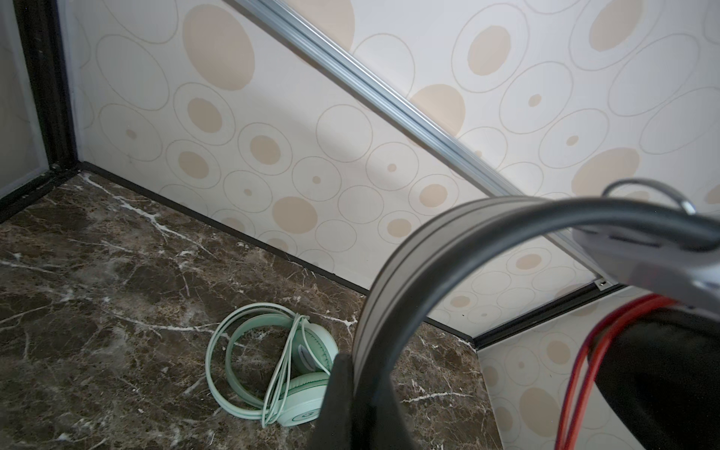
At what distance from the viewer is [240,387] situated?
0.385 meters

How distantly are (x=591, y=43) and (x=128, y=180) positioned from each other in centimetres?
84.4

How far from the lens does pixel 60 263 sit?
1.265 ft

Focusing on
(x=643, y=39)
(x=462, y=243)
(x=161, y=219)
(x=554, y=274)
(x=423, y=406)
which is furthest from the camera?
(x=554, y=274)

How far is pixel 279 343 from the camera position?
1.634 ft

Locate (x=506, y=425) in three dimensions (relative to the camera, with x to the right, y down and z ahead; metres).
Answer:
(0.439, 0.550, 0.736)

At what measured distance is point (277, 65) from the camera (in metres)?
0.392

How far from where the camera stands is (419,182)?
519 millimetres

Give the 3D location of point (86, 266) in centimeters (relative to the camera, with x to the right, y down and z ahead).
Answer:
(-43.1, 6.2, 40.1)

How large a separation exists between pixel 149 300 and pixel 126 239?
0.120m

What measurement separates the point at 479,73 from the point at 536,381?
31.08 inches

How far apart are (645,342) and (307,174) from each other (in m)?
0.490

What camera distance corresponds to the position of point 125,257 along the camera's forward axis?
0.437 metres

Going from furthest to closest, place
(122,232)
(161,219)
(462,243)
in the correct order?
1. (161,219)
2. (122,232)
3. (462,243)

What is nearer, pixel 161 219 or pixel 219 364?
pixel 219 364

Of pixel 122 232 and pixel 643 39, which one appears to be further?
pixel 122 232

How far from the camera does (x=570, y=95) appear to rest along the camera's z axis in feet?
1.300

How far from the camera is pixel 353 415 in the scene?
0.064 metres

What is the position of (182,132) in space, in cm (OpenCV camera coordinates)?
(-32.5, -16.2, 47.0)

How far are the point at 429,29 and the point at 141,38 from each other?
425 mm

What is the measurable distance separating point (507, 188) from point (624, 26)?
242 millimetres

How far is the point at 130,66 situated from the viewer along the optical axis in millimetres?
402

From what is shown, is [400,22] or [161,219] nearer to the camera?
[400,22]
